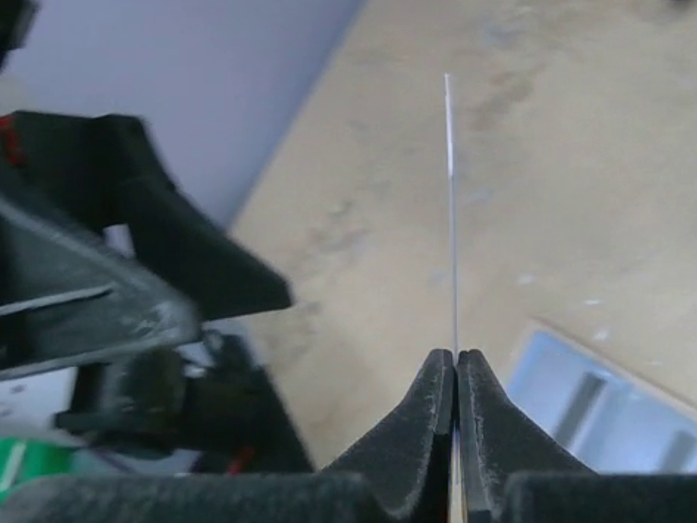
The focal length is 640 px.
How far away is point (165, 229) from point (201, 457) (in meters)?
0.36

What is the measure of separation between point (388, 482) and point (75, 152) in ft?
0.89

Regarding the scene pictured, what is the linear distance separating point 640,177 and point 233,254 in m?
0.23

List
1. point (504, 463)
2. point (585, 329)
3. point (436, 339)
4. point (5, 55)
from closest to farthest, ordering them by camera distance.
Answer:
1. point (504, 463)
2. point (5, 55)
3. point (585, 329)
4. point (436, 339)

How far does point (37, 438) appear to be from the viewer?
524mm

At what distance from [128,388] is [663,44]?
0.44m

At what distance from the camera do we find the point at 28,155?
0.28m

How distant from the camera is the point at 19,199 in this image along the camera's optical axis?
238mm

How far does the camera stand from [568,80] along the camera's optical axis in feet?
1.41

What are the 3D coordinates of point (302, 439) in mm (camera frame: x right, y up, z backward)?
(-36, -147, -536)

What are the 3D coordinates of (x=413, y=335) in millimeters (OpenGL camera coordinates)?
(49, -54, -470)

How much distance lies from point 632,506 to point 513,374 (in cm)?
36.4

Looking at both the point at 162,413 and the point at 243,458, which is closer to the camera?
the point at 162,413

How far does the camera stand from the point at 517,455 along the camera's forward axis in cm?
8.1

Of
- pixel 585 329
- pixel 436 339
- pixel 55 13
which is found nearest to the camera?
pixel 585 329

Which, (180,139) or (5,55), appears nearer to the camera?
(5,55)

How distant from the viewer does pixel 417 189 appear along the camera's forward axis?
52.2 cm

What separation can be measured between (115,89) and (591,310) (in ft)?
1.78

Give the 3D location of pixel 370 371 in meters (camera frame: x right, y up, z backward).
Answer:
(0.018, -0.085, -0.496)

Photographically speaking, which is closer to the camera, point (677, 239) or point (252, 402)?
point (677, 239)

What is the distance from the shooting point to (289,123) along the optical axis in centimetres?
77.8

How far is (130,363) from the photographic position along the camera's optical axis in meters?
0.51

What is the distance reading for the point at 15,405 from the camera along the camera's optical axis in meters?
0.50
